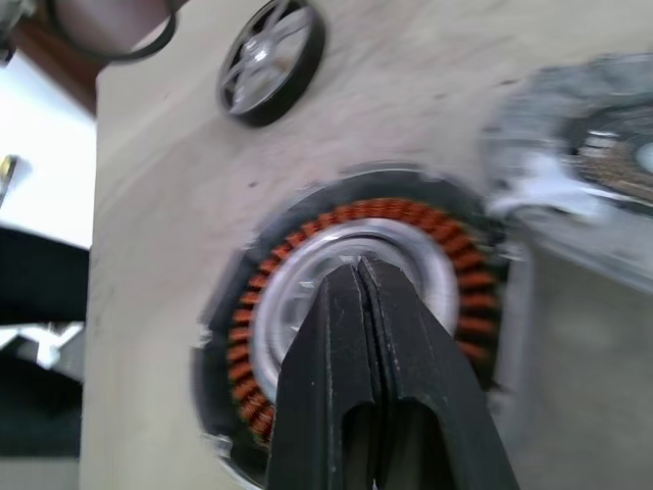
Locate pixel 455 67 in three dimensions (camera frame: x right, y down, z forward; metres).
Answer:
(0.058, -0.077, 0.173)

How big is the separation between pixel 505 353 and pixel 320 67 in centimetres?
19.9

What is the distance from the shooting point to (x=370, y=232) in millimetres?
123

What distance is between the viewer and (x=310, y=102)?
0.729 ft

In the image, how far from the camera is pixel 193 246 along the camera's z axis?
212 millimetres

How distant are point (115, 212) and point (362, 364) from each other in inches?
10.78

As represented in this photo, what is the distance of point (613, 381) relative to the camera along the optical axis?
9.0cm

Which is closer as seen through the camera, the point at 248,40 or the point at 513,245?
the point at 513,245

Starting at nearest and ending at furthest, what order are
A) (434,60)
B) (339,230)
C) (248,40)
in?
(339,230) < (434,60) < (248,40)

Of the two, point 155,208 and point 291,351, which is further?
point 155,208

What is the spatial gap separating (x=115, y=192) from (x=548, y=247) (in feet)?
0.987

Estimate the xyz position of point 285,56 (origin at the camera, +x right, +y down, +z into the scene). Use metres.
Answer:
(-0.021, -0.107, 0.226)

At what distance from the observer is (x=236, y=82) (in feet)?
0.822

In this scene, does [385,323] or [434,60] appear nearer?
[385,323]

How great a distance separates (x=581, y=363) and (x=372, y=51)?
18.3 cm

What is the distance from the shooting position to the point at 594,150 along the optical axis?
0.335ft

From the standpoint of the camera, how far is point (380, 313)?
0.232ft

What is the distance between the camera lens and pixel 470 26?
0.600 feet

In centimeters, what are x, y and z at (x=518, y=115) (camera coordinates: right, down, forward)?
(5.5, -3.6, 11.2)

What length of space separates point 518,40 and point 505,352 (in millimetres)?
137

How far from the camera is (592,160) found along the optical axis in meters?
0.100

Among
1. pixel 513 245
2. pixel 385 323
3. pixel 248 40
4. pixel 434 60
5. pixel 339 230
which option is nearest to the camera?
pixel 385 323
